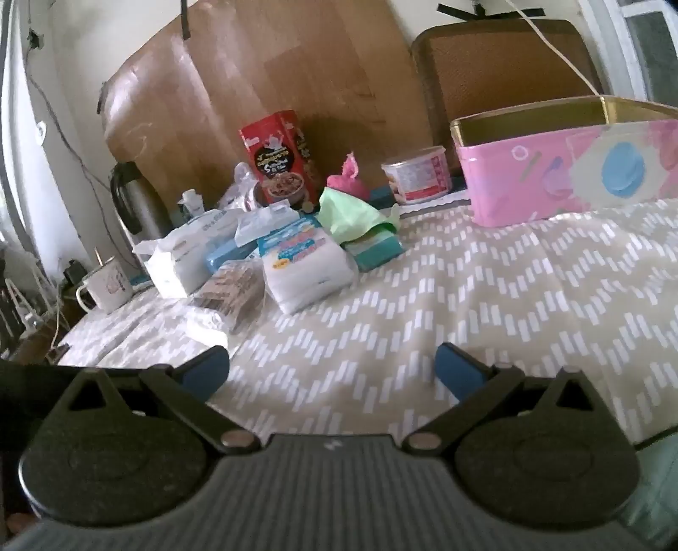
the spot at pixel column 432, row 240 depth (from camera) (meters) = 0.261
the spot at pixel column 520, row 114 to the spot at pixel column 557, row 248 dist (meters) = 0.365
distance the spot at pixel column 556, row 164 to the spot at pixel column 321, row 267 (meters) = 0.202
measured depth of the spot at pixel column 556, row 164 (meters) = 0.189
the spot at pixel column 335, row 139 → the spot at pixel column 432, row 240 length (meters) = 0.387
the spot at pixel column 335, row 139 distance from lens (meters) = 0.565
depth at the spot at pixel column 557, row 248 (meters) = 0.174
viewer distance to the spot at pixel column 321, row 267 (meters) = 0.236
